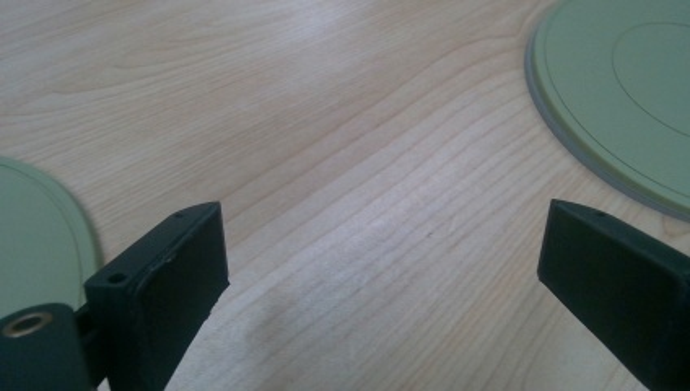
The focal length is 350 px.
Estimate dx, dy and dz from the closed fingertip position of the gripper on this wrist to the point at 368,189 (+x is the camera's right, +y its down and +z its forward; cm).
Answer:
(0.0, -0.9, 4.0)

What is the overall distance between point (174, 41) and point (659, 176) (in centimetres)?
24.4

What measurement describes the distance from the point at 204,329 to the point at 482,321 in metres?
0.101

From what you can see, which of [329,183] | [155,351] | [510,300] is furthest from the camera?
[329,183]

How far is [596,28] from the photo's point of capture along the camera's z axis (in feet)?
0.625

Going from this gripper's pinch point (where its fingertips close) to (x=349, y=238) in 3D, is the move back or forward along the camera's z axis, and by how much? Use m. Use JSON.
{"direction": "forward", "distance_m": 0.030}

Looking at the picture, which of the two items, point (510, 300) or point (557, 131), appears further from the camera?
point (557, 131)

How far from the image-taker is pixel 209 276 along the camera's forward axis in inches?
3.23

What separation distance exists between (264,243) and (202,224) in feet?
0.202

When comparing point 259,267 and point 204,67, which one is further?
point 204,67

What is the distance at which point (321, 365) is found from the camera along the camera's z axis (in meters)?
0.121

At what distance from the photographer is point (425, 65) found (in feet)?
0.614

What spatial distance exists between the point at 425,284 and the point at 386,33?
14.0 cm

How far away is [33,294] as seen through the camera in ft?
0.406

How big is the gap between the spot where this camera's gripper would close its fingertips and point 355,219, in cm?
3.4

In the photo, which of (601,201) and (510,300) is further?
(601,201)

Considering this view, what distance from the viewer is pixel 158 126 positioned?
0.165 metres

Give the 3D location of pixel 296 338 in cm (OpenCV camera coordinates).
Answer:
(-1.6, 5.1, 12.5)

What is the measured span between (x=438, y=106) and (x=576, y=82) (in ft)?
0.229

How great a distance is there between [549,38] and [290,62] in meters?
0.139

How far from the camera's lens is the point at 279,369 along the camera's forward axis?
12.0 centimetres

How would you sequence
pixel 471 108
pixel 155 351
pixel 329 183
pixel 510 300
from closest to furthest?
pixel 155 351, pixel 510 300, pixel 329 183, pixel 471 108

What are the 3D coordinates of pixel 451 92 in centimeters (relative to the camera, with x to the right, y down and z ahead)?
(5.5, -5.2, 17.9)

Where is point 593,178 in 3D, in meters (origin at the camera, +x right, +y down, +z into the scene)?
(0.114, -0.007, 0.159)

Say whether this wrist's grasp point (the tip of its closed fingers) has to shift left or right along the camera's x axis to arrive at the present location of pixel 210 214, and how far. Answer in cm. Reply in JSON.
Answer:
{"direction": "left", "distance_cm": 4.2}

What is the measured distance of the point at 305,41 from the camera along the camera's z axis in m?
0.193

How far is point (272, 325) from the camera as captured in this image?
0.126 meters
